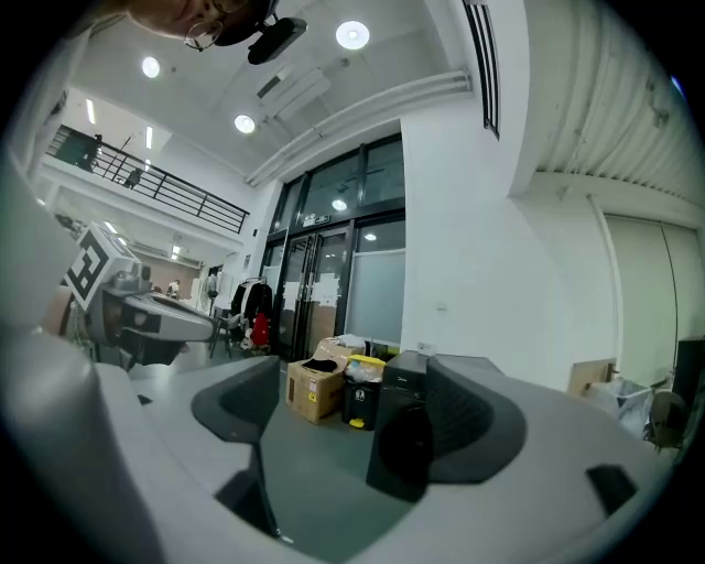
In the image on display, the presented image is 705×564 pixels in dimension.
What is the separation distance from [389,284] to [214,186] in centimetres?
480.0

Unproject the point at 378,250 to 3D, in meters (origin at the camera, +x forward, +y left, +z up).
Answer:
(2.297, -0.330, 0.414)

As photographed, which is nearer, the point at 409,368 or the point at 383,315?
the point at 409,368

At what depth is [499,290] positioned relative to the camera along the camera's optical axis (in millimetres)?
1200

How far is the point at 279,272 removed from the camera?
10.219 feet

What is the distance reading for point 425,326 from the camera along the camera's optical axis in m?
1.491

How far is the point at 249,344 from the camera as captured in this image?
248.3 centimetres

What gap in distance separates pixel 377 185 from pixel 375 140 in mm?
1167

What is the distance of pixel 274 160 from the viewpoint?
10.974 ft

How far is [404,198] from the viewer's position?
205.5 cm

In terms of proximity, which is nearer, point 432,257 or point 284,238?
point 432,257

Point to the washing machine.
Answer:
(403, 435)

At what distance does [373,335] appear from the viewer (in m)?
2.047

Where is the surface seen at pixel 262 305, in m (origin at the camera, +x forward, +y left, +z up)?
(2.777, 1.665, -0.463)

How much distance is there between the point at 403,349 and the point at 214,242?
4640 mm

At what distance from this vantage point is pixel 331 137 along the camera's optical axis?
111.17 inches

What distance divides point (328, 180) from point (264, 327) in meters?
3.150

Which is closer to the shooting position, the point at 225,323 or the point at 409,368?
the point at 409,368
